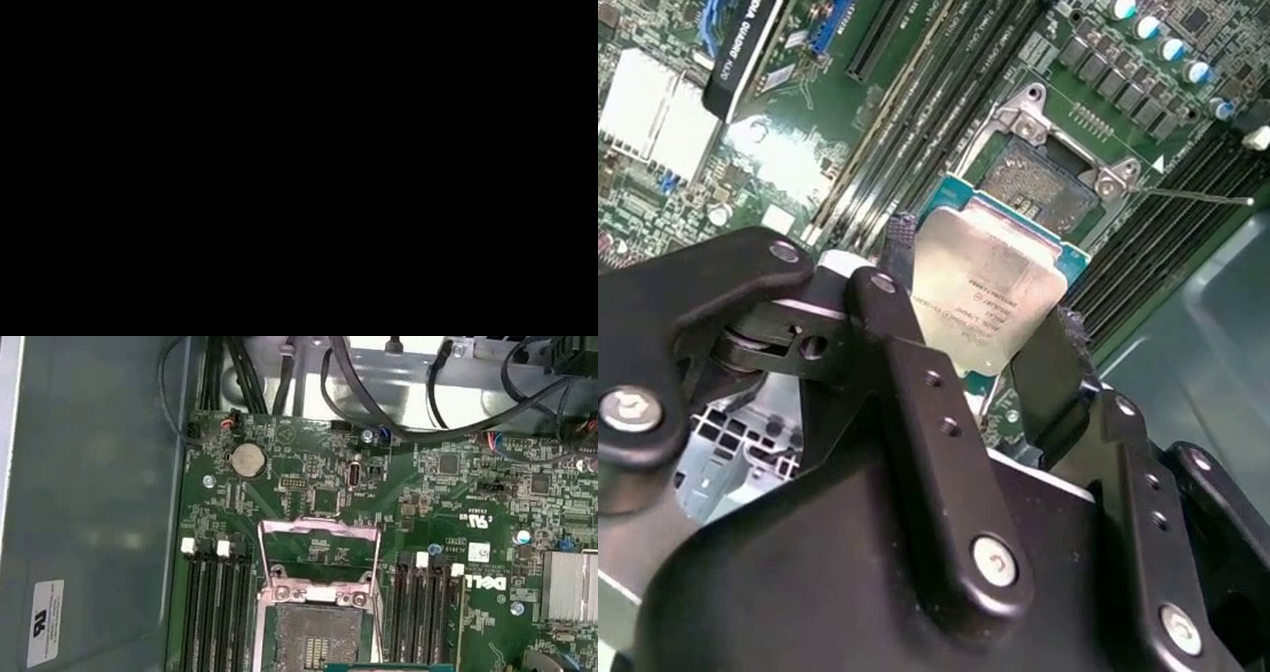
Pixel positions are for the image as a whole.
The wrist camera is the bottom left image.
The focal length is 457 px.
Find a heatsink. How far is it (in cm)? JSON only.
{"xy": [583, 586], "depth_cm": 27.0}
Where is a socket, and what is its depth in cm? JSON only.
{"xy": [311, 642], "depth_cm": 27.4}
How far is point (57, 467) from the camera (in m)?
0.156
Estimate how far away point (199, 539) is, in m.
0.263
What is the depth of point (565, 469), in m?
0.284
